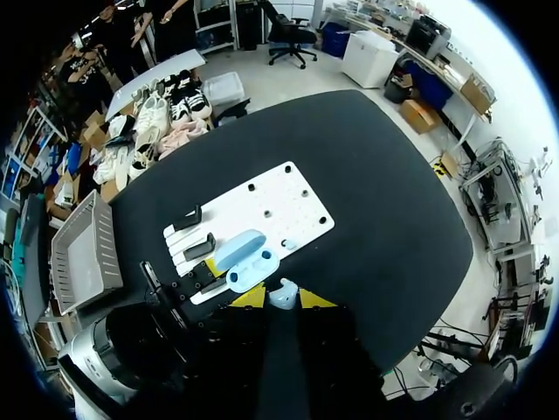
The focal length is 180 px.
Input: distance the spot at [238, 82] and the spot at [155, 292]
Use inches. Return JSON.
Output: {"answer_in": 63.0}
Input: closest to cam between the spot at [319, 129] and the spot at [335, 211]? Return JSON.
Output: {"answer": "spot at [335, 211]"}
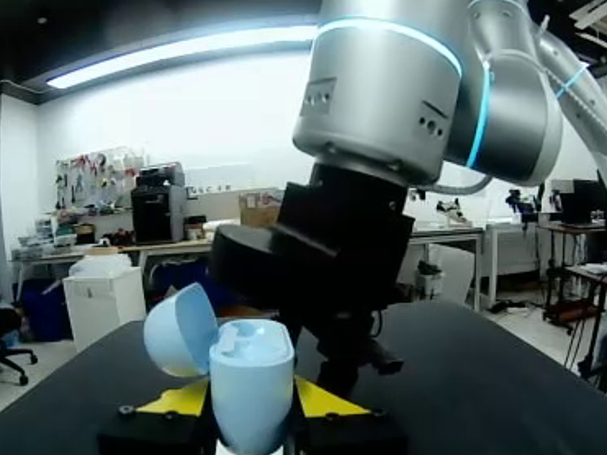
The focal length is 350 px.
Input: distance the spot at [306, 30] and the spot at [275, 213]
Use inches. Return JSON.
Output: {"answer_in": 62.8}
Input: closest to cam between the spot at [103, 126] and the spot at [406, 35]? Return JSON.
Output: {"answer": "spot at [406, 35]"}
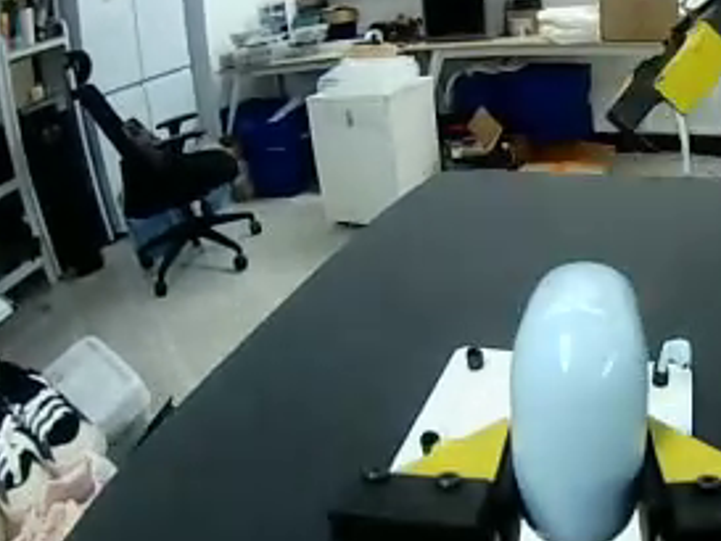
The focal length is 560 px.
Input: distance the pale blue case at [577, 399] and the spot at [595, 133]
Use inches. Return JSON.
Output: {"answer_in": 123.7}
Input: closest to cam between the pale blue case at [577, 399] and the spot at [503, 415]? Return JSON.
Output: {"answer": "pale blue case at [577, 399]"}
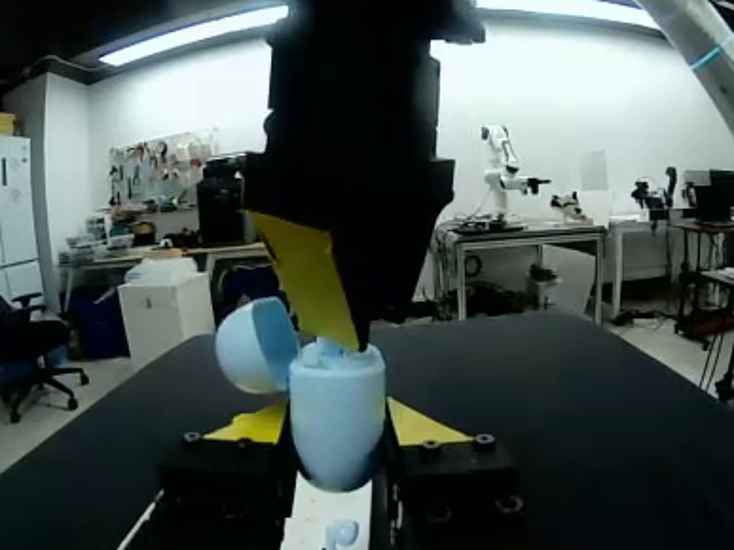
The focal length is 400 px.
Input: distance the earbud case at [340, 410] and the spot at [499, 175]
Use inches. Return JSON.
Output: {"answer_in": 104.9}
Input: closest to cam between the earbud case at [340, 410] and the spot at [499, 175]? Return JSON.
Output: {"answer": "earbud case at [340, 410]"}
